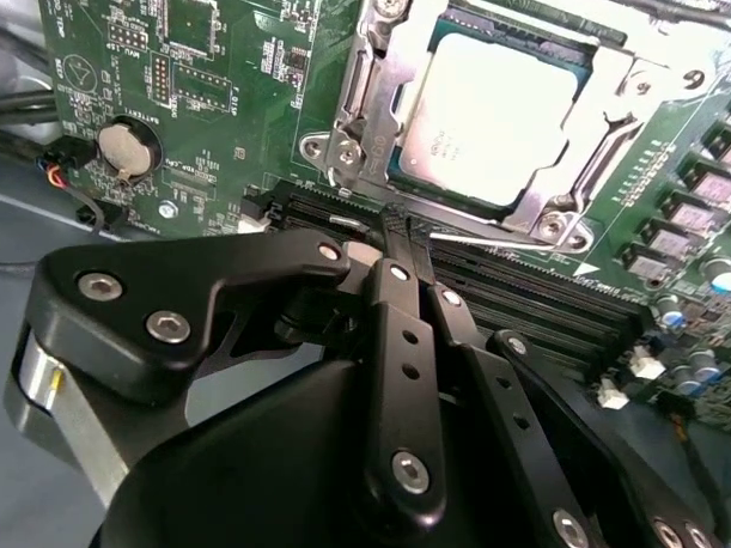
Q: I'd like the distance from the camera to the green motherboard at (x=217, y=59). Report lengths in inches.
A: 5.8 in.
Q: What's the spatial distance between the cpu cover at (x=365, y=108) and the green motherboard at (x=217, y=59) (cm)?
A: 5.0 cm.
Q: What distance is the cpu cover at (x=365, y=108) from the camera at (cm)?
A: 14.1 cm.
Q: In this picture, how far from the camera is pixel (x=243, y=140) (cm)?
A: 16.3 cm.
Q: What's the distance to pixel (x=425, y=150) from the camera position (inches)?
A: 5.6 in.
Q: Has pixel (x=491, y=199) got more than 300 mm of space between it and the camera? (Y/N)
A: N.
